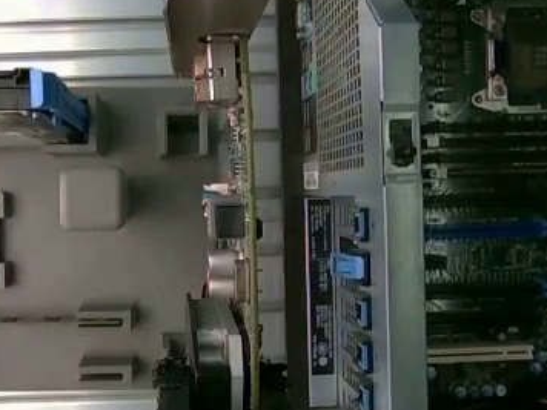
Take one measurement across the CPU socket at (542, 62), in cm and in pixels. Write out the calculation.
Real span: about 7.3 cm
Endpoints: (541, 1), (544, 110)
Span in pixels = sqrt((544 - 541)^2 + (110 - 1)^2) = 109 px
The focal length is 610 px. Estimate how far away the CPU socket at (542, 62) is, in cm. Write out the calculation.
Distance = focal length * real span / span in pixels = 610 * 7.3 / 109 = 40.9 cm
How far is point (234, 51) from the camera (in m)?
0.14
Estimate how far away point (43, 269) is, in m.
0.41
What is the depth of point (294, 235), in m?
0.41
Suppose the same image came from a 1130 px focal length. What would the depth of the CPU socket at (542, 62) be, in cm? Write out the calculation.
Distance = focal length * real span / span in pixels = 1130 * 7.3 / 109 = 75.7 cm
